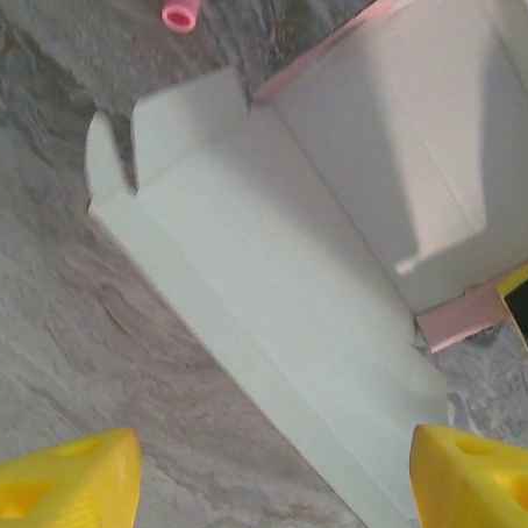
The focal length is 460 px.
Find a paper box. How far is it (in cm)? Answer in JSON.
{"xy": [305, 221], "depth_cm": 25.9}
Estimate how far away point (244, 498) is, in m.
0.327
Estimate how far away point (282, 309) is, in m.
0.205
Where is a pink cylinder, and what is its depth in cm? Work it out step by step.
Location: (179, 22)
Edge pixels: (162, 16), (197, 16)
Apparent size = 197 − 162 = 35 px
True size ≈ 2.2 cm
Distance = focal length × true size ÷ apparent size = 460 × 2.2 ÷ 35 = 28.9 cm
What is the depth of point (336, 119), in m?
0.285
